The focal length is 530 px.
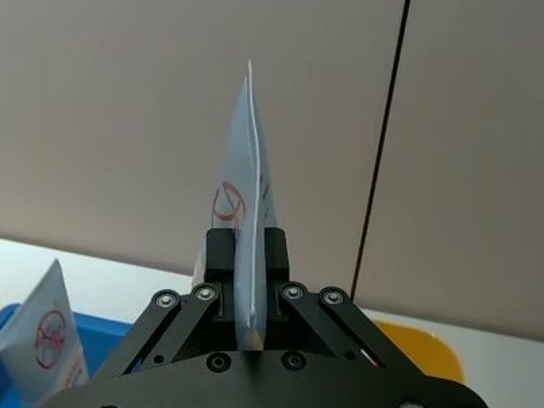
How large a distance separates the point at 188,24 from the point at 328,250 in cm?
25.2

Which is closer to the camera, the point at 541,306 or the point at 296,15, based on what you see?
the point at 296,15

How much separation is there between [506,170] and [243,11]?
0.793 feet

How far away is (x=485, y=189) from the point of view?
451mm

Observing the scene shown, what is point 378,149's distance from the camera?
0.447 meters

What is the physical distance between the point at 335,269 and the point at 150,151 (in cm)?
21.7

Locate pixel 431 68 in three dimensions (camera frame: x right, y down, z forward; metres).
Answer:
(0.115, -0.099, 0.394)

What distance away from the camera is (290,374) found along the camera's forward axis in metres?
0.117

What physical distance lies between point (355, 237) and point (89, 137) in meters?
0.272

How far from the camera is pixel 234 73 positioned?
427 millimetres

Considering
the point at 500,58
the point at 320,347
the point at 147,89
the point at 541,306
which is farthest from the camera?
the point at 541,306

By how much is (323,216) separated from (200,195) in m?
0.120

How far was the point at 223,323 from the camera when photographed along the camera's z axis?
150 mm

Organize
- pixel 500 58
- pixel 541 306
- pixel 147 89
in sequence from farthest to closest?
pixel 541 306
pixel 147 89
pixel 500 58

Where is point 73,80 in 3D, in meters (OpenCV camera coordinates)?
(-0.179, -0.112, 0.462)

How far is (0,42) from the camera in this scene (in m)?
0.453

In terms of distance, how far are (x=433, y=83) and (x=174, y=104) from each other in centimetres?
21.2

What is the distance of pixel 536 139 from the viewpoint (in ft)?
1.360

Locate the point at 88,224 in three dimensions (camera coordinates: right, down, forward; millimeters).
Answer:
(-205, 23, 578)

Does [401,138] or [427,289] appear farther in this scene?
[427,289]

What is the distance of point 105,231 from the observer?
0.579m

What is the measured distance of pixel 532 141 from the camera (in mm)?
416
